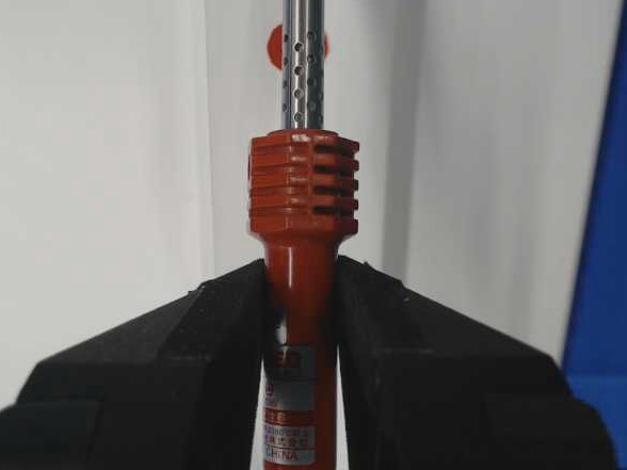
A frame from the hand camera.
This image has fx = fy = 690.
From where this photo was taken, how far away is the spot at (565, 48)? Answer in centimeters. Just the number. 23.1
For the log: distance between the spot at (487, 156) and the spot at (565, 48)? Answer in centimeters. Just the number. 4.3
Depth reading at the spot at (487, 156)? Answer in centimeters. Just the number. 24.3
